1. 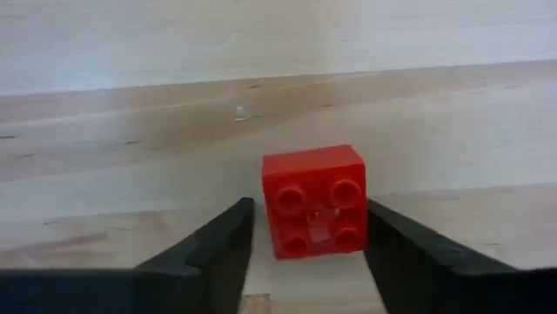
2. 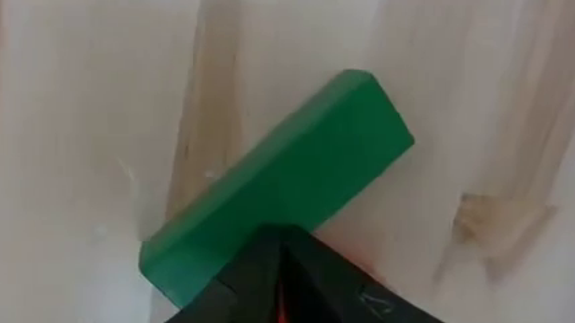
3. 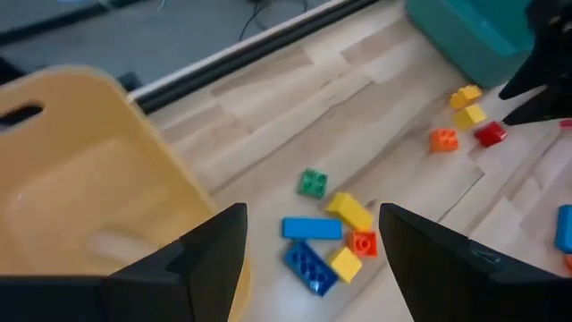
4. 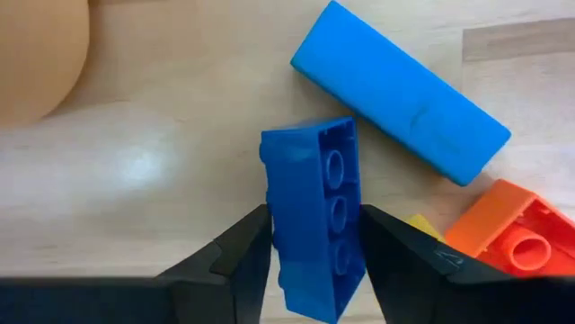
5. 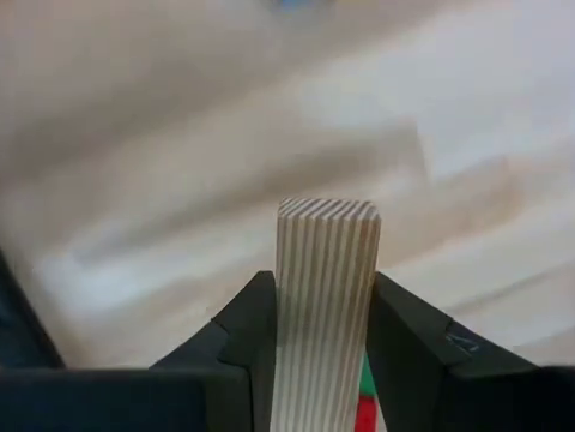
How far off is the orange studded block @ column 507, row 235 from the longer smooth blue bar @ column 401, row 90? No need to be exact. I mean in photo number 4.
61 millimetres.
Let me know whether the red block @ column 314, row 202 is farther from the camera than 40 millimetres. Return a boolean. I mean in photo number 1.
True
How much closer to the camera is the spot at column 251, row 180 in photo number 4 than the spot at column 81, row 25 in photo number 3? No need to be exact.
1226 millimetres.
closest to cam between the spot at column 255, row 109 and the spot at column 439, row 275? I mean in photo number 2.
The spot at column 255, row 109.
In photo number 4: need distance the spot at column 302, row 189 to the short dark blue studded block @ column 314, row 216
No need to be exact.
9 millimetres.
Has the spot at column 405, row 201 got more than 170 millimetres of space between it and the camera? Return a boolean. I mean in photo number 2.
False
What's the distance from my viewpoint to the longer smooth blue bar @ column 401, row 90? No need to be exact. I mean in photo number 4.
96 millimetres.
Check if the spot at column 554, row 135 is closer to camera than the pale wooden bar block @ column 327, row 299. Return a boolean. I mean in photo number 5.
False
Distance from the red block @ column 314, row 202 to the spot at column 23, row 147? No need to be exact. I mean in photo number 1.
98 millimetres.
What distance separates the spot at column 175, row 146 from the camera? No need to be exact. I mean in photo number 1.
95 millimetres.
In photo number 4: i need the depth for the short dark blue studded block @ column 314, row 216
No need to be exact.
86 millimetres.
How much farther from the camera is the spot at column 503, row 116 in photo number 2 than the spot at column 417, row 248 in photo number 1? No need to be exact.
71 millimetres.
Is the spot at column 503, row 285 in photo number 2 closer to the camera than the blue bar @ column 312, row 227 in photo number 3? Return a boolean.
True
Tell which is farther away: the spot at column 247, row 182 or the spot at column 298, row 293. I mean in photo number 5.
The spot at column 247, row 182.
